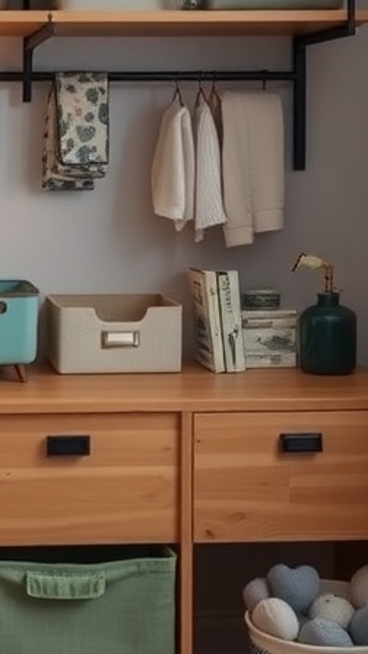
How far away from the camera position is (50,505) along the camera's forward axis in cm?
322

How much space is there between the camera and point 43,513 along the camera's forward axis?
10.6ft

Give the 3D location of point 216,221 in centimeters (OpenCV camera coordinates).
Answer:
(7, -23, 353)

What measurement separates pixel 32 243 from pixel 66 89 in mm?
372

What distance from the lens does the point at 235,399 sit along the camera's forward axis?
324 centimetres

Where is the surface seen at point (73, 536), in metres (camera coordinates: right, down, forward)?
(-0.22, 0.41, 3.24)

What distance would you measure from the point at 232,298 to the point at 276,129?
40 centimetres

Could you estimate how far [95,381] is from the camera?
336 centimetres

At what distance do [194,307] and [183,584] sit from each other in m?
0.66

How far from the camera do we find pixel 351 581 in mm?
3474

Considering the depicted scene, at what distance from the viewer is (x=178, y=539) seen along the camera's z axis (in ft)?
10.7

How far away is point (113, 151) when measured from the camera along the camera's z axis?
3.63m

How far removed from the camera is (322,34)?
11.5 feet

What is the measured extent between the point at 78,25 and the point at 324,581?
1260mm

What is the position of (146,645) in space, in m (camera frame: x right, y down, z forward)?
(-0.07, 0.62, 3.25)

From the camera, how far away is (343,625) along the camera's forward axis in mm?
3200

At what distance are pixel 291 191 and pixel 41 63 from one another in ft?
2.12

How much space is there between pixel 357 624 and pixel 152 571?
1.33 feet
